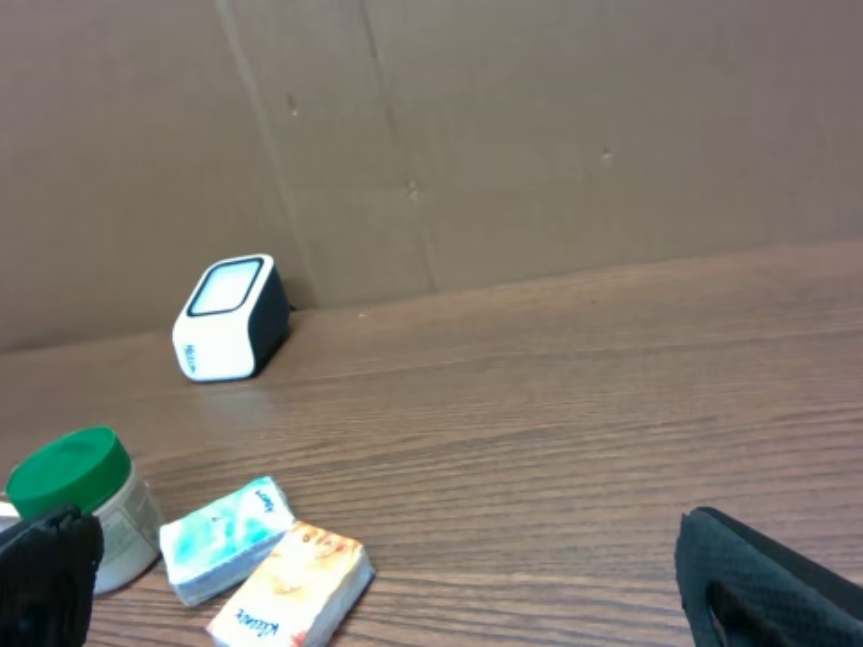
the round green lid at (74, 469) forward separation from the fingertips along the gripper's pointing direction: 7.9 in
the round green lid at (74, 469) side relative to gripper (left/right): Left
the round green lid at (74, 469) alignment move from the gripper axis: 7.6 in to the left, 5.9 in down
